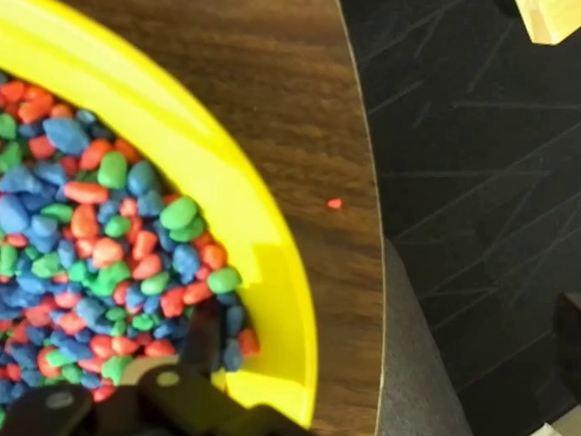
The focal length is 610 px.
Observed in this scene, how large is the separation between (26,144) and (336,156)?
0.299 ft

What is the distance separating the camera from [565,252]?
1567 millimetres

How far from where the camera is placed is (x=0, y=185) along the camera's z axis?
0.144 meters

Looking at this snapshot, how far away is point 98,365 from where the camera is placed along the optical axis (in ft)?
0.547

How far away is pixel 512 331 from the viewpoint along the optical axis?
5.277 ft

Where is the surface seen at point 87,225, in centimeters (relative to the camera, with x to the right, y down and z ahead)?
(-5.1, 0.2, 15.0)

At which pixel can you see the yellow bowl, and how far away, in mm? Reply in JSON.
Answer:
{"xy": [252, 210], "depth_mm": 148}

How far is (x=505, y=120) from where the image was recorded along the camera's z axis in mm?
1378

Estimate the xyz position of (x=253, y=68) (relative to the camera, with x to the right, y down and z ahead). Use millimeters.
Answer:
(-11, -43, 177)

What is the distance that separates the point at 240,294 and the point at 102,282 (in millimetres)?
36

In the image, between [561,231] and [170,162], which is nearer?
[170,162]

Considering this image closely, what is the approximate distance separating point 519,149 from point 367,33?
0.472m

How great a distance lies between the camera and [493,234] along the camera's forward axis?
4.855ft

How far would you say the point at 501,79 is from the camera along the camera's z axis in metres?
1.340

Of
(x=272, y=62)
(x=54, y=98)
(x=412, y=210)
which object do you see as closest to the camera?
(x=54, y=98)

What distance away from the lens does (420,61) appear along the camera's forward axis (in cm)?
127.3

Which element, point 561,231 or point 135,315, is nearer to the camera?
point 135,315

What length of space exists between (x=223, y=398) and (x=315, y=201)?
0.332ft
